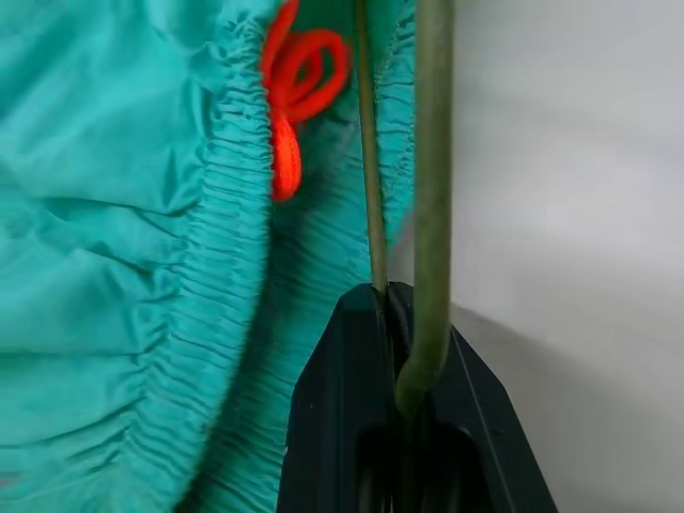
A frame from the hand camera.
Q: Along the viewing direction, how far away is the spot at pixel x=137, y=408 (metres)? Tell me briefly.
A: Its depth is about 0.086 m.
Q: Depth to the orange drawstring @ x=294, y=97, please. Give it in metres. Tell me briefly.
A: Its depth is about 0.090 m.
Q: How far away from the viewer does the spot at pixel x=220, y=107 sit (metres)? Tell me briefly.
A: It's about 0.087 m away.
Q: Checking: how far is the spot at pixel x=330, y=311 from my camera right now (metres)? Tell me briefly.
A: About 0.096 m from the camera.
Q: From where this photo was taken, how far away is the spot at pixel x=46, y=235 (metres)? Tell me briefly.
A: About 0.099 m from the camera.
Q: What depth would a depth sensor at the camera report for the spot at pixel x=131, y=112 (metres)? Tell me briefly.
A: I'd estimate 0.095 m.
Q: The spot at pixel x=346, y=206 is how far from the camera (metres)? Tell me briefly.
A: The depth is 0.099 m.
